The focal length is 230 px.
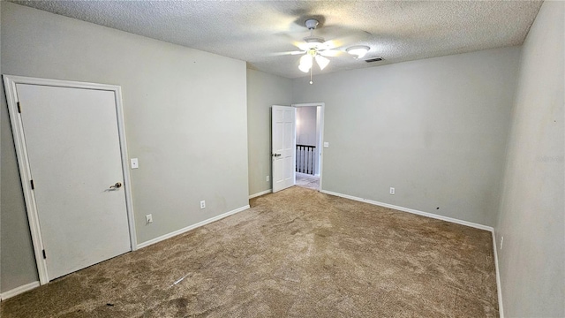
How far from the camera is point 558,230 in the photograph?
1.07m

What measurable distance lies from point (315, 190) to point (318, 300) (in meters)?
3.61

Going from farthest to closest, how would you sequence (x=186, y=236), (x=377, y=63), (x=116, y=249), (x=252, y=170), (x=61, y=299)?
(x=252, y=170) → (x=377, y=63) → (x=186, y=236) → (x=116, y=249) → (x=61, y=299)

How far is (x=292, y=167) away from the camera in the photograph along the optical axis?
6.03 m

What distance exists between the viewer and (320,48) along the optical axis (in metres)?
3.07

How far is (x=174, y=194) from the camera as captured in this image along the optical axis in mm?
3375

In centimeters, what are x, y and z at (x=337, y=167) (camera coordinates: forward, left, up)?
(521, -126, -19)

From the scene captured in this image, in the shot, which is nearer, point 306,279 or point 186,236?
point 306,279

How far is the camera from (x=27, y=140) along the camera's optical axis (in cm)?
222

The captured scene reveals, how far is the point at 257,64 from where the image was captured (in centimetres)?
425

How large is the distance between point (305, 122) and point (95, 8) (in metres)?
6.29

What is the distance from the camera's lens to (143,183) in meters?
3.05

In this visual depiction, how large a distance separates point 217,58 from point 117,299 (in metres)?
3.35

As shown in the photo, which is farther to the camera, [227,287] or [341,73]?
[341,73]

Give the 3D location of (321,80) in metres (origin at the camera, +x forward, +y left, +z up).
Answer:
(5.21, -0.90, 1.78)

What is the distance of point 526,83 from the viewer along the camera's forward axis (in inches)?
94.5

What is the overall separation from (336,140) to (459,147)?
221cm

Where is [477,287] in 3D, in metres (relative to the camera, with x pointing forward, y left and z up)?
(2.34, -1.99, -1.32)

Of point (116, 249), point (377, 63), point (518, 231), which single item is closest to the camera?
point (518, 231)

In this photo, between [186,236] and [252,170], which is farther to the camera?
[252,170]

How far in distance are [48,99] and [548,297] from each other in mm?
4004

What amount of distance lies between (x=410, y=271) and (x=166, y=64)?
13.2 ft

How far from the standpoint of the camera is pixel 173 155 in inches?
130
